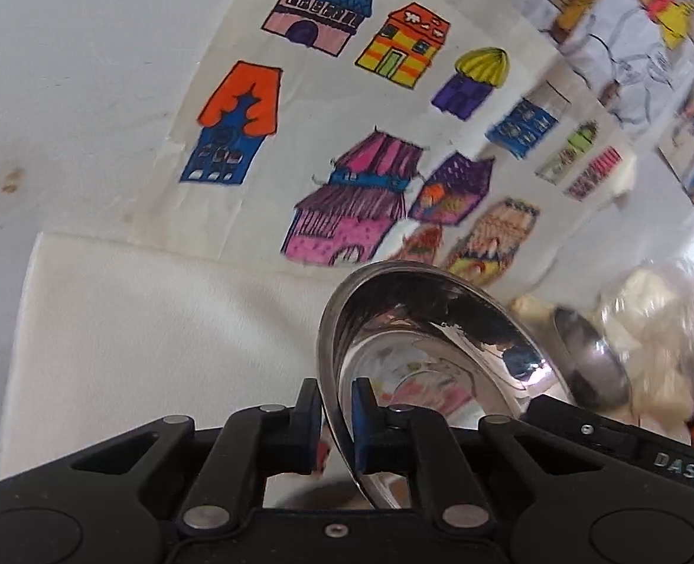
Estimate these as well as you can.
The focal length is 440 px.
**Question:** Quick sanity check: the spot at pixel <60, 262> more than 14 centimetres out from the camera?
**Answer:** yes

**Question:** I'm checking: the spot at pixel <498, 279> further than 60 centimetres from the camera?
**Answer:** no

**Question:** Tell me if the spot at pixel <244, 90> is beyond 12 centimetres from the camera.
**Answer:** yes

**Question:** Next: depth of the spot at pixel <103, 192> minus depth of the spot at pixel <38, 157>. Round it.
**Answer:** approximately 3 centimetres

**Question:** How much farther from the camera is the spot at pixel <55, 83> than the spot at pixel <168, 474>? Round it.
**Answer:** approximately 9 centimetres

